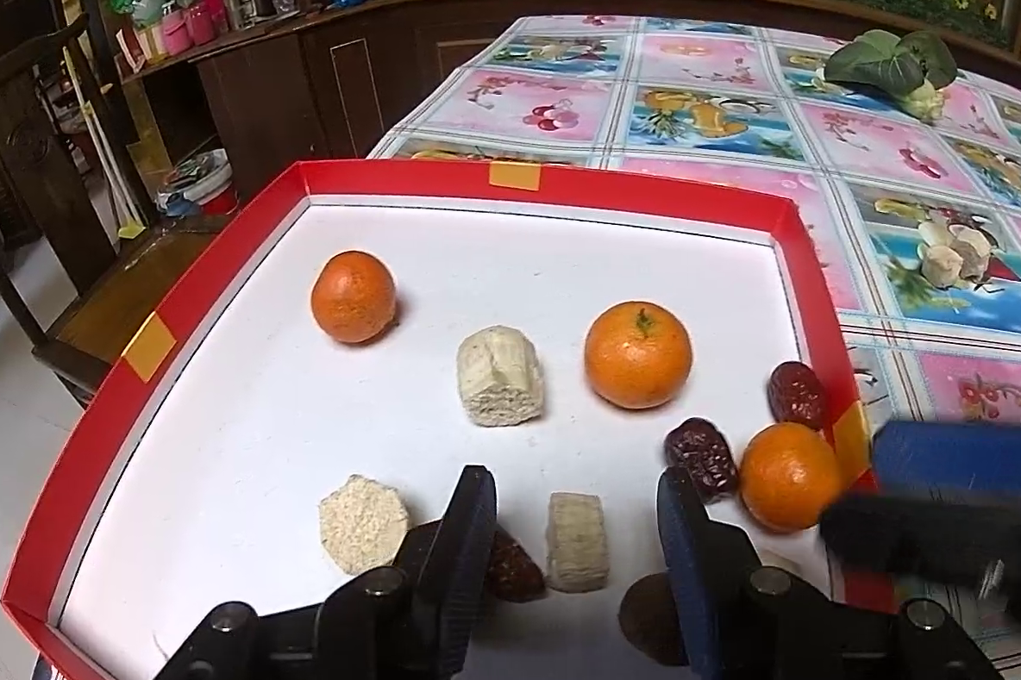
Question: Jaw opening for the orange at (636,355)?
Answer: 3.2 centimeters

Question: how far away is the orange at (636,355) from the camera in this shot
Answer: 15.3 centimeters

